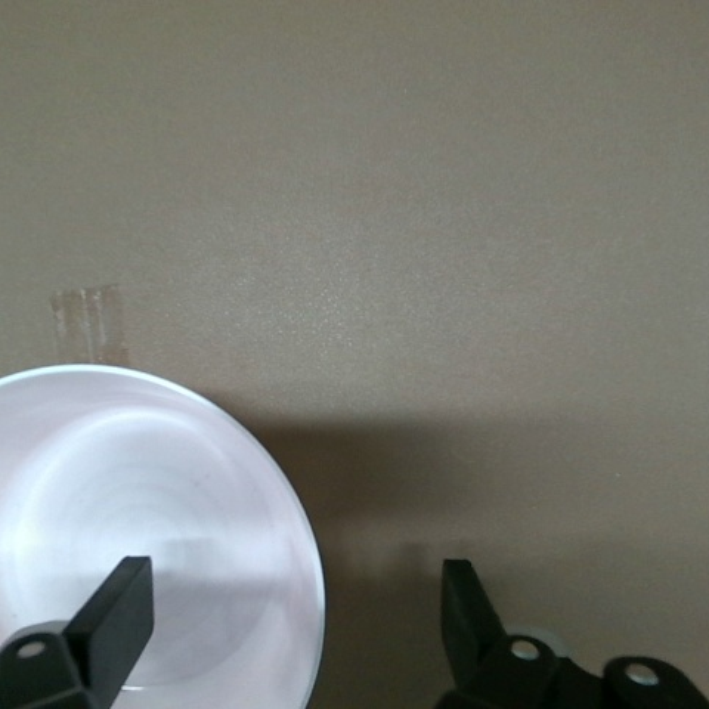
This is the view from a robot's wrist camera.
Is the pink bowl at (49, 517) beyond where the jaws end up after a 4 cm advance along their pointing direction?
no
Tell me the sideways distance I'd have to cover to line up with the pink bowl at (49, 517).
left: 8.0 cm
